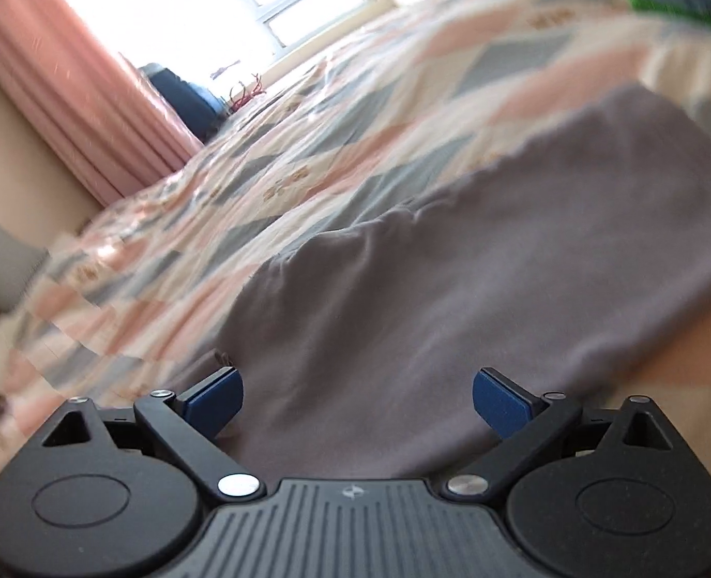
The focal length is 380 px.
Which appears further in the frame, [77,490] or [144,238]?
[144,238]

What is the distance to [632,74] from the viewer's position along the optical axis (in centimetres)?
25.6

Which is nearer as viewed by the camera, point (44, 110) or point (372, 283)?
point (372, 283)

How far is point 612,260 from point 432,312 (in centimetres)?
10.4

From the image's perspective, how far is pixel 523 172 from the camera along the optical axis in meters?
0.21

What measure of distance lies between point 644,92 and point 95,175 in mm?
2518

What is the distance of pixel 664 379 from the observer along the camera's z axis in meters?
0.13

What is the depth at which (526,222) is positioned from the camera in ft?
0.66

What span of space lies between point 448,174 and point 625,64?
0.24m

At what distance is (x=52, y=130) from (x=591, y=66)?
254.2 centimetres

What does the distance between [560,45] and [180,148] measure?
197.3 centimetres

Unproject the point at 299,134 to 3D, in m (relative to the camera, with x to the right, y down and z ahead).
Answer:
(-0.117, -0.318, 0.748)

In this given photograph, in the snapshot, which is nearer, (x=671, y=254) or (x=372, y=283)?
(x=671, y=254)

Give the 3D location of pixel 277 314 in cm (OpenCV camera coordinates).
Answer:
(-5.6, 1.9, 27.4)

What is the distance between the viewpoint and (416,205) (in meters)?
0.27

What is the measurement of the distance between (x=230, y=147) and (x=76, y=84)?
4.672ft

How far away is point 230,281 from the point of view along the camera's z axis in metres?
0.41

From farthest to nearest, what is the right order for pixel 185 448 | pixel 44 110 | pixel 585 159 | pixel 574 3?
pixel 44 110, pixel 574 3, pixel 585 159, pixel 185 448

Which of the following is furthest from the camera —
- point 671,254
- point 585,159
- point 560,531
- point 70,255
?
point 70,255

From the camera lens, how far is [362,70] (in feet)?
2.76

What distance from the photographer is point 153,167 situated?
190.8 centimetres

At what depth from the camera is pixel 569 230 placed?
179 mm

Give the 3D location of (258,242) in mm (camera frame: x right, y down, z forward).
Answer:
(-119, -57, 460)
